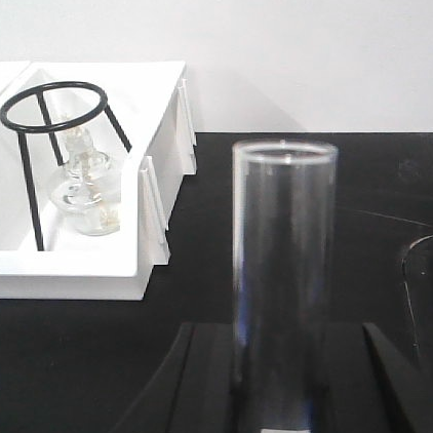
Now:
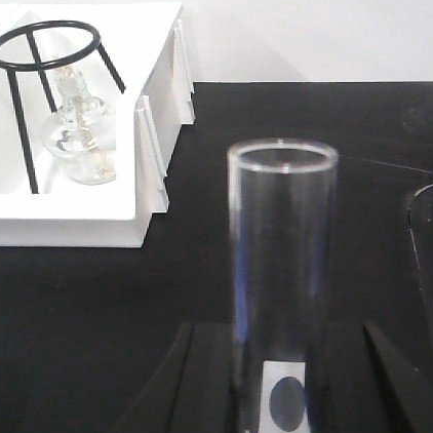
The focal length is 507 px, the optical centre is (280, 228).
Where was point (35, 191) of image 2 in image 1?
[40, 244]
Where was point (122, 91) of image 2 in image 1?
[128, 150]
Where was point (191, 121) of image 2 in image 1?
[193, 171]
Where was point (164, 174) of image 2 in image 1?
[166, 227]
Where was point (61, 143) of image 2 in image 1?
[66, 197]
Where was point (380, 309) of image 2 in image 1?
hidden
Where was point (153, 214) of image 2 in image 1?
[154, 267]
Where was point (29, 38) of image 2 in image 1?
[39, 98]
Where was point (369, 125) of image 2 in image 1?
[366, 176]
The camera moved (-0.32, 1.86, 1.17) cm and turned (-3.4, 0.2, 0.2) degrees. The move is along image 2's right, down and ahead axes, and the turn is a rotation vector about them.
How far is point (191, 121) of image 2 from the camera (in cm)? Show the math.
In image 1: (193, 171)
Lens distortion: small
Corrected for the turn = (193, 171) rotated by (3.4, -0.2, -0.2) degrees = (190, 141)
Parallax in y = 141 - 121 = 20 px
Pixels from centre = 141 - 228 = -87 px
Depth = (focal length * move down - pixels from centre * move ahead) / parallax = (507 * 1.86 - (-87) * 1.17) / 20 = (943.02 - (-101.79)) / 20 = 1044.81 / 20 = 52.2 cm
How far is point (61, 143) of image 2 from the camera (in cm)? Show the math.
In image 1: (66, 197)
Lens distortion: small
Corrected for the turn = (66, 197) rotated by (3.4, -0.2, -0.2) degrees = (63, 167)
Parallax in y = 167 - 143 = 24 px
Pixels from centre = 167 - 228 = -61 px
Depth = (focal length * move down - pixels from centre * move ahead) / parallax = (507 * 1.86 - (-61) * 1.17) / 24 = (943.02 - (-71.37)) / 24 = 1014.39 / 24 = 42.3 cm
